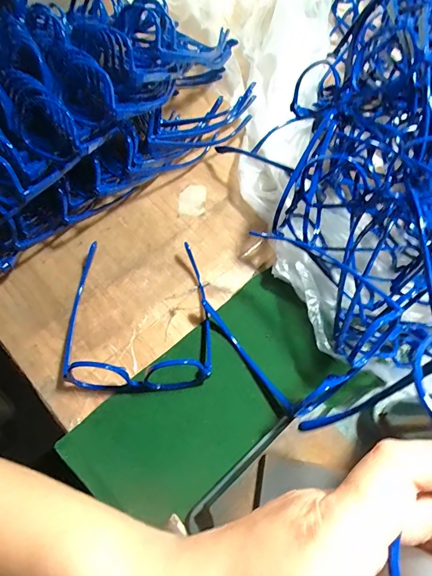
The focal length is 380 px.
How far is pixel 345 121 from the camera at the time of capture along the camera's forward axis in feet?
1.121

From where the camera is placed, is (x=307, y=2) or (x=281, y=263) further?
(x=307, y=2)

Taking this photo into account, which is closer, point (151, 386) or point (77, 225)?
point (151, 386)

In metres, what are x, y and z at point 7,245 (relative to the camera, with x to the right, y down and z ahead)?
(-0.205, -0.042, 0.372)

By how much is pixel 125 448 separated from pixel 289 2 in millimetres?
532

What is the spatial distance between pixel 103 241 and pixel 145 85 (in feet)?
0.518

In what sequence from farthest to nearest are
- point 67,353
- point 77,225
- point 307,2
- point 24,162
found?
point 307,2, point 77,225, point 67,353, point 24,162

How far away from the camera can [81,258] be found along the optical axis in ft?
1.252

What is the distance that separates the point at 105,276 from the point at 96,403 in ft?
0.392

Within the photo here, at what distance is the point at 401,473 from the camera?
0.126 meters

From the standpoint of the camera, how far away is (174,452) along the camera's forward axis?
1.090ft

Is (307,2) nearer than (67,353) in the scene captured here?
No

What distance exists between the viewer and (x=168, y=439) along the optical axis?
0.335m

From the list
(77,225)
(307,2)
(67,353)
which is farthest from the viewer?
(307,2)

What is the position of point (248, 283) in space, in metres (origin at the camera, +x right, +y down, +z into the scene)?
(0.033, -0.005, 0.381)

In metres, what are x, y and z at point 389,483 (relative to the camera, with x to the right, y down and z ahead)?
(0.057, 0.064, 0.125)

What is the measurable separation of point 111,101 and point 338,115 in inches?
7.69

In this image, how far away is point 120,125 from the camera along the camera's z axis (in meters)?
0.341

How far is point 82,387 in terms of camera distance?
330 mm

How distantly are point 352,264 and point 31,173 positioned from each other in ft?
0.910

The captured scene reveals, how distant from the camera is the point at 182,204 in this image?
41.1 centimetres

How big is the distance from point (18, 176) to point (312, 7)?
1.325 ft

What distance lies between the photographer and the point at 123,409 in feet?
1.087
